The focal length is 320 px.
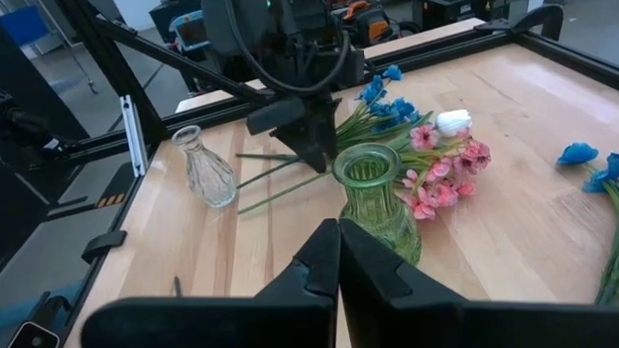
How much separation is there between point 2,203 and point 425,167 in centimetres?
251.2

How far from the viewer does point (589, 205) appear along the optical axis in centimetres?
30.7

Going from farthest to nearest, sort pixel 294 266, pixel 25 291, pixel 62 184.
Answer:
pixel 62 184
pixel 25 291
pixel 294 266

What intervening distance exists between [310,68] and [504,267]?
0.271 meters

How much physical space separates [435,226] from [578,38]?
9.058ft

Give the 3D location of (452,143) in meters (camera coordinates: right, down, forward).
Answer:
(0.170, -0.037, 0.379)

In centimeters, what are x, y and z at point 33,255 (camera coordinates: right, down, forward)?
(-159.8, 47.0, 183.7)

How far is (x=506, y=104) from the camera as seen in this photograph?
0.463 metres

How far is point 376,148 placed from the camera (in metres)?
0.241

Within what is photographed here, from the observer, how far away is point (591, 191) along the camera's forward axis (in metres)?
0.317

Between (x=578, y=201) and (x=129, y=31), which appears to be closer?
(x=578, y=201)

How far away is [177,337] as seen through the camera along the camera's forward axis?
1.40 inches

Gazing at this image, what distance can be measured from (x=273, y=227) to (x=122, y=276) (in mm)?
194

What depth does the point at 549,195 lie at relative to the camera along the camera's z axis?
0.327 meters

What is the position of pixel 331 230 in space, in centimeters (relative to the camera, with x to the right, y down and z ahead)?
(0.6, 1.6, 9.2)

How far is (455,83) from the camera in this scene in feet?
1.777

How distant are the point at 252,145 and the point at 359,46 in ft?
5.625

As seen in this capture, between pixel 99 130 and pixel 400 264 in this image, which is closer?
pixel 400 264

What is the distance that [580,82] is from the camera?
459 millimetres

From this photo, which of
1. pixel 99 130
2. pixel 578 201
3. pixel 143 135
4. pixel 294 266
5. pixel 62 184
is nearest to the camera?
pixel 294 266

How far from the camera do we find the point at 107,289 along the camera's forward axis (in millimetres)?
379

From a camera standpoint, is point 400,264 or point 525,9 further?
point 525,9

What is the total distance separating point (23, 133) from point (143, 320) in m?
0.785
